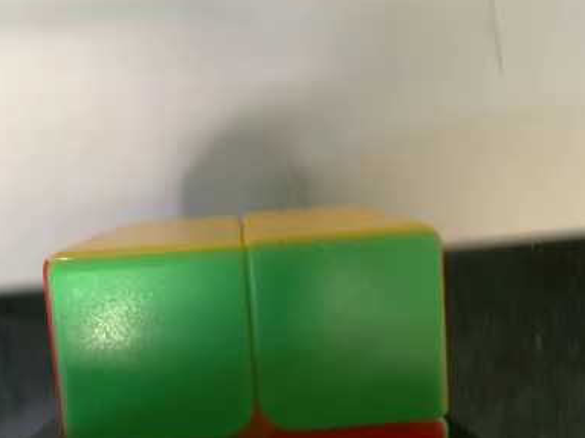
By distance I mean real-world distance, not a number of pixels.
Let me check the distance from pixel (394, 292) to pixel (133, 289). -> ~3.6 centimeters
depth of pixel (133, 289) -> ~6.8 centimeters
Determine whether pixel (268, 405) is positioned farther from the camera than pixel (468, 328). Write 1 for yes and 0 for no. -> 0
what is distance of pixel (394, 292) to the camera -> ~7.1 centimeters
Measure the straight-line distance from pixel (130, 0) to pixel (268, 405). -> ~12.6 centimeters
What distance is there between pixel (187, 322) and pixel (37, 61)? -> ~10.9 centimeters
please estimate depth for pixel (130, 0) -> ~14.6 centimeters
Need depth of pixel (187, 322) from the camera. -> ~6.9 centimeters
